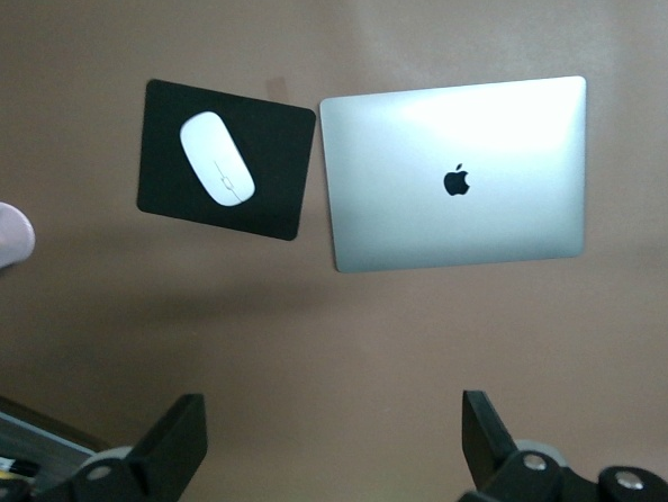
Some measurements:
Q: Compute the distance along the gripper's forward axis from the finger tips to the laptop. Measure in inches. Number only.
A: 14.2
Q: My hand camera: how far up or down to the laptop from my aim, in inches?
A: 4.0 up
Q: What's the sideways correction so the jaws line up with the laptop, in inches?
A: 4.3 right
